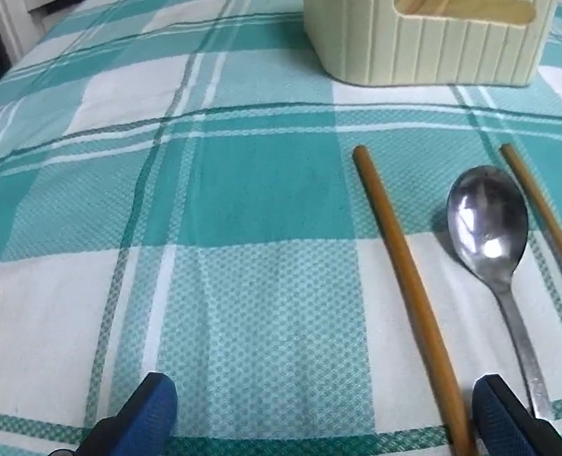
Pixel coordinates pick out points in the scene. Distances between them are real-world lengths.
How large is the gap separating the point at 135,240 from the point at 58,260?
1.57 inches

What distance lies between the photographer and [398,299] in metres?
0.131

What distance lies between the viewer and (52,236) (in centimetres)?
16.7

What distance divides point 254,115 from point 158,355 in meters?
0.137

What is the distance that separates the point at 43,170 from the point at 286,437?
0.655ft

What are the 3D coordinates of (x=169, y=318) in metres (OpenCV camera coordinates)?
(-0.040, 0.031, 0.134)

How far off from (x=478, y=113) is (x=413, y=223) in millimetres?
102

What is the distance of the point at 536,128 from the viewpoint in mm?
193

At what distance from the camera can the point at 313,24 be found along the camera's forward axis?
0.246m

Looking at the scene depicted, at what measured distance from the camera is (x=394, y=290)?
133mm

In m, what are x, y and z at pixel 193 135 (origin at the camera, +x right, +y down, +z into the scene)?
(-0.047, -0.050, 0.202)

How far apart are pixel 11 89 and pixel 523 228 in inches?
16.81

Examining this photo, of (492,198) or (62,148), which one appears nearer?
(492,198)

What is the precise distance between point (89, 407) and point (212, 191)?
0.103 metres

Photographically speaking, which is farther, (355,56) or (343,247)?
(355,56)

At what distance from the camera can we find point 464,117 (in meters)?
0.199

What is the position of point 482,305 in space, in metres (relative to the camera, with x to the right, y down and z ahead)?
(0.072, 0.027, 0.125)

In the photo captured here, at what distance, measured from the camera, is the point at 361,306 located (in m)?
0.130

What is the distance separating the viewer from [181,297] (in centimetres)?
13.9

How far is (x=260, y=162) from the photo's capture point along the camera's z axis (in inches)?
7.18

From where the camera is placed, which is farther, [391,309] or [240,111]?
[240,111]

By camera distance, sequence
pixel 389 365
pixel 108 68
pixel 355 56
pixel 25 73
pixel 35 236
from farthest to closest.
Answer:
pixel 25 73
pixel 108 68
pixel 355 56
pixel 35 236
pixel 389 365

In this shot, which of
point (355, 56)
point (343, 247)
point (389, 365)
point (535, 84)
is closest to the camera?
point (389, 365)
